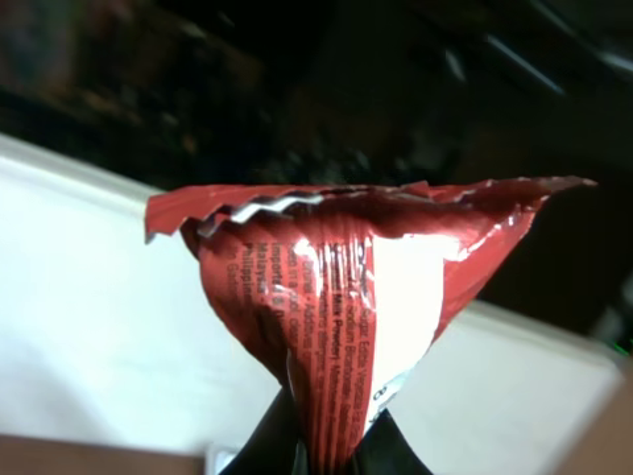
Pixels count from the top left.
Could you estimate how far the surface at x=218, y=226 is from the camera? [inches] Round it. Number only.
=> 3
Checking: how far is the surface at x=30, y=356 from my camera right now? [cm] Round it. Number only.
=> 53
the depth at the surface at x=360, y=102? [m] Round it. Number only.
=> 1.36
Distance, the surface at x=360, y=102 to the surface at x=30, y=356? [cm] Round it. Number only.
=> 112
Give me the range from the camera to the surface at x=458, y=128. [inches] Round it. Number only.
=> 58
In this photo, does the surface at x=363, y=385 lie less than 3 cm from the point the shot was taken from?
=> No.
